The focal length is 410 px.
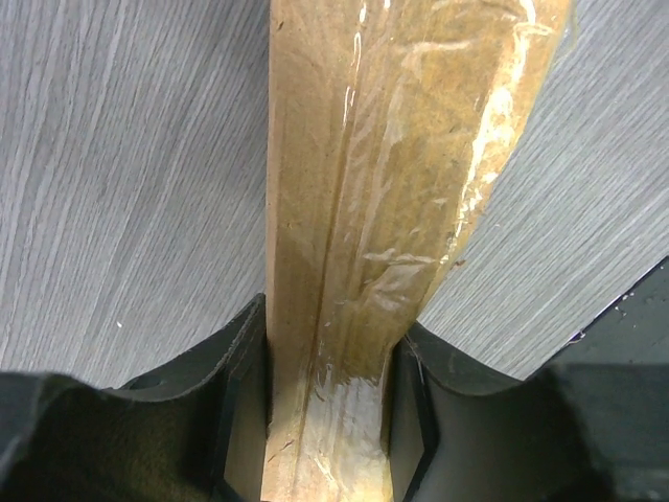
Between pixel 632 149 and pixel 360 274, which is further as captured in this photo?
pixel 632 149

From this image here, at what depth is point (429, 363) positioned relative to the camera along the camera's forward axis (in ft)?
0.27

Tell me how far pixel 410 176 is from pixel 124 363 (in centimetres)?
21.9

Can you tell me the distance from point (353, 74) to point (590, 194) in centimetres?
15.8

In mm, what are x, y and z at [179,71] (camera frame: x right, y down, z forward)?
(-62, -72, 162)

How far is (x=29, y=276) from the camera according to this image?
20.9cm

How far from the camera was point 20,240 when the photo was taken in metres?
0.20

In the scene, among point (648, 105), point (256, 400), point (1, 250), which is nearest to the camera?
point (256, 400)

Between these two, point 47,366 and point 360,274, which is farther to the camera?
point 47,366

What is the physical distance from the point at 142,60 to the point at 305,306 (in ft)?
0.41

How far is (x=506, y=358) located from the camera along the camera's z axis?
0.763 feet

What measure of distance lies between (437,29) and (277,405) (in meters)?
0.10

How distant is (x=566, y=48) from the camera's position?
157 millimetres

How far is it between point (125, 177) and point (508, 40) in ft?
0.55

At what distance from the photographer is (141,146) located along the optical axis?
17.7 centimetres

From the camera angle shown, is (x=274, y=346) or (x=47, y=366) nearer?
(x=274, y=346)

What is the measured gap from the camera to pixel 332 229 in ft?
0.32

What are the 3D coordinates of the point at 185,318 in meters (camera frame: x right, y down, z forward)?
(-0.081, 0.035, 0.220)

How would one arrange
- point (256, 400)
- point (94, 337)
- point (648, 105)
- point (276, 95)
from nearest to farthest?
point (276, 95)
point (256, 400)
point (648, 105)
point (94, 337)

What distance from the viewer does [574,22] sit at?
0.502 feet

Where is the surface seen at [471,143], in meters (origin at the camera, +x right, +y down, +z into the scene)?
(0.028, -0.022, 0.083)

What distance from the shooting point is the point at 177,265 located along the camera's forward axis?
0.672 feet
